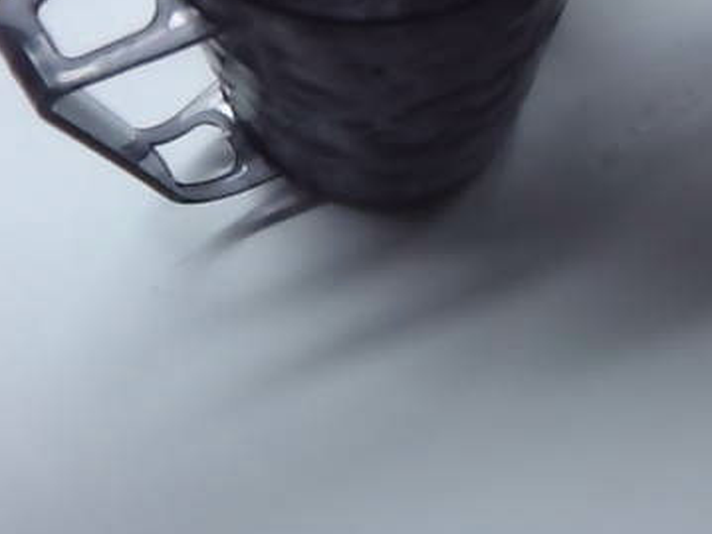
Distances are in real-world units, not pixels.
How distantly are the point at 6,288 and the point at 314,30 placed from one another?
127 millimetres

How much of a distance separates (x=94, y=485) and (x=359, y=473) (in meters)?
0.060

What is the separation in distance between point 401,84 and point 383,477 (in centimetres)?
9.9

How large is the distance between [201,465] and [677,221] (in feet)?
0.415

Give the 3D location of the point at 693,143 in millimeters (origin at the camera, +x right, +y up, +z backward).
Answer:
(83, 30, -218)

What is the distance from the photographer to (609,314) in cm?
21.0

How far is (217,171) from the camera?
0.221m

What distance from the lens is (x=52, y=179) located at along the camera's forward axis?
224mm

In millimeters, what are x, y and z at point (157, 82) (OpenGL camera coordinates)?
(-49, 46, -228)

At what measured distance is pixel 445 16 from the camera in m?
0.123

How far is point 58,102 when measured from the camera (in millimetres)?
145

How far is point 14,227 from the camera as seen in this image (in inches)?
8.75

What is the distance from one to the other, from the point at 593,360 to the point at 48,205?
0.136 metres

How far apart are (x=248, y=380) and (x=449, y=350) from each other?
47mm

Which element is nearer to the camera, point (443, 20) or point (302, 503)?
point (443, 20)

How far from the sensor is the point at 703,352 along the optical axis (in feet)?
0.680

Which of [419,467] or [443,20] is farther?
[419,467]

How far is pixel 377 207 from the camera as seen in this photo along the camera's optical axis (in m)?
0.217

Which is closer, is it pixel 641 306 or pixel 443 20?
pixel 443 20

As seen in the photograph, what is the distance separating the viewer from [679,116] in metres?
0.220

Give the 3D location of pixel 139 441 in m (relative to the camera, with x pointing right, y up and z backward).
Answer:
(-0.049, -0.040, -0.210)
